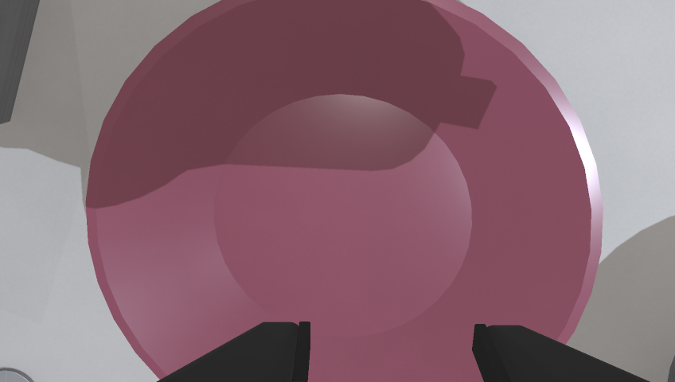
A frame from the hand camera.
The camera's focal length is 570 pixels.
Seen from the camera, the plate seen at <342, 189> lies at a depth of 17 centimeters.
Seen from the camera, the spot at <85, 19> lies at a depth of 17 centimeters.
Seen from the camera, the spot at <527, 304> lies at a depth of 17 centimeters.
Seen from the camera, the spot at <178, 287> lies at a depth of 18 centimeters.
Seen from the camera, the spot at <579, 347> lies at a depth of 19 centimeters.
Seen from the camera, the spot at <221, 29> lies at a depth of 15 centimeters.
